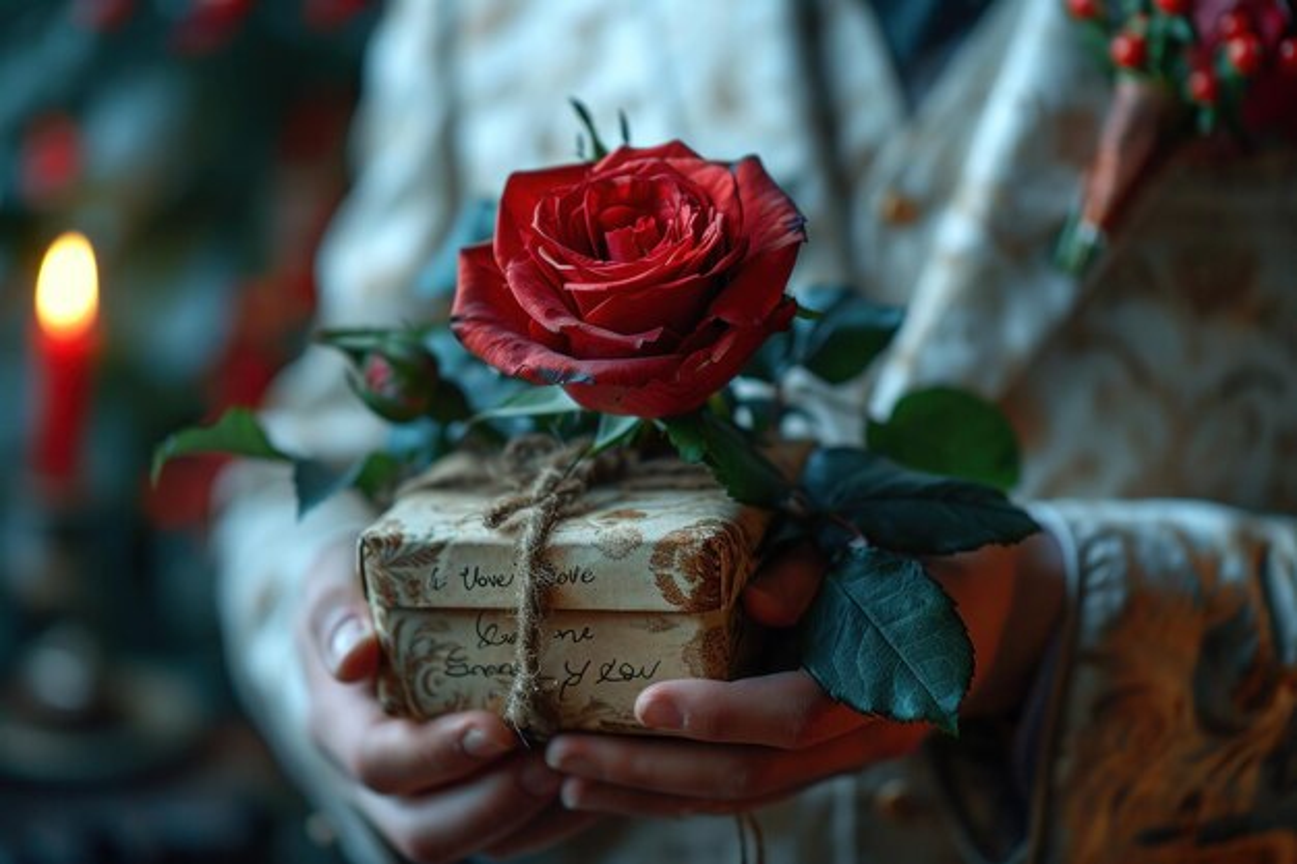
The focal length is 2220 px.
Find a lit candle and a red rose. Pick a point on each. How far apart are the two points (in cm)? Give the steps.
Lit candle: pixel (63, 359), depth ~ 84.3 cm
Red rose: pixel (630, 278), depth ~ 50.0 cm
Gap in the image plane ~ 21.8 cm
Depth gap = 84.3 - 50.0 = 34.3 cm
Straight-line distance = sqrt(gap in the image plane**2 + depth gap**2) = sqrt(21.8**2 + 34.3**2) = 40.6 cm
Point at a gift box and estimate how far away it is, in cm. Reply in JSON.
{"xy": [597, 597], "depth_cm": 52.4}
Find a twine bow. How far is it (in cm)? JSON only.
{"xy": [533, 570], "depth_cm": 52.0}
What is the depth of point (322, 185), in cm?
113.5
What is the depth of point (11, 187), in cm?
109.1
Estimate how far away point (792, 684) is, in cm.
53.2
